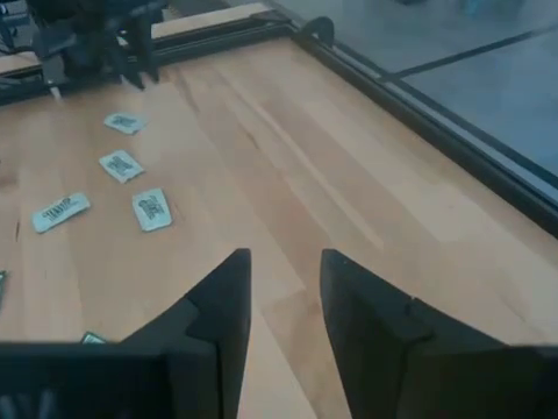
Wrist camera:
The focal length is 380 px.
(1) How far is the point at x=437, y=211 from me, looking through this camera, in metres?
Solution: Its depth is about 0.407 m.
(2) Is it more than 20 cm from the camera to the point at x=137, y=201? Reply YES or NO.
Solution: YES.
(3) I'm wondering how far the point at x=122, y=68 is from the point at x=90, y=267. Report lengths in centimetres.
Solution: About 23.9 cm, straight-line.
